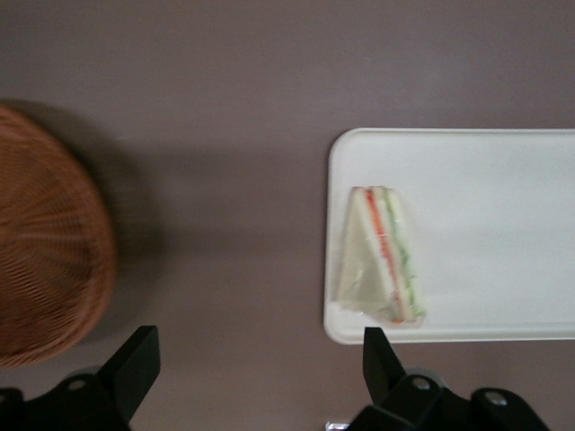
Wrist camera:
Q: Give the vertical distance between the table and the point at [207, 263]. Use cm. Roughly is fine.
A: 0 cm.
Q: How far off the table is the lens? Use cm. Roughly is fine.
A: 39 cm.
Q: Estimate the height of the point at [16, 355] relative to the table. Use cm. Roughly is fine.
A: 5 cm.
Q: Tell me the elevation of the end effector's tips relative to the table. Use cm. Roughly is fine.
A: 25 cm.
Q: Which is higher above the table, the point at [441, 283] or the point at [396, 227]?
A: The point at [396, 227].
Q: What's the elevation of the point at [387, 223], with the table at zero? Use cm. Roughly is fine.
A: 3 cm.
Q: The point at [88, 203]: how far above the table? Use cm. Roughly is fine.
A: 6 cm.
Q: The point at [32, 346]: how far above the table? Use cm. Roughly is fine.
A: 5 cm.
